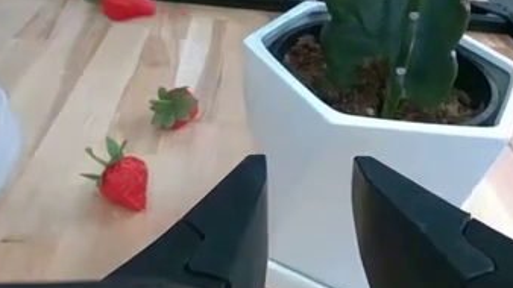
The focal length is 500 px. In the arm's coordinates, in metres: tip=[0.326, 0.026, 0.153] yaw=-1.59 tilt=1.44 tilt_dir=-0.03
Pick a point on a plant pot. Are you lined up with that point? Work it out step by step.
Plant pot: at (316, 178)
Going straight down, the gripper lands: below the image
Offset right in the image ≈ 0.013 m
Offset up in the image ≈ 0.085 m
Image right, in the arm's axes = (cos(yaw), sin(yaw)) = (cos(-1.59), sin(-1.59)) = (-0.019, -1.000)
Image up, in the arm's axes = (-sin(yaw), cos(yaw)) = (1.000, -0.019)
Move = offset right · image right + offset up · image up = 0.013 · (-0.019, -1.000) + 0.085 · (1.000, -0.019) = (0.085, -0.015) m
New position = tip + move = (0.326, 0.026) + (0.085, -0.015) = (0.411, 0.011) m
Length of the move = √(0.085² + (-0.015)²) = 0.086 m
Lined up (within 0.02 m)? 0.086 ≥ 0.02, so no
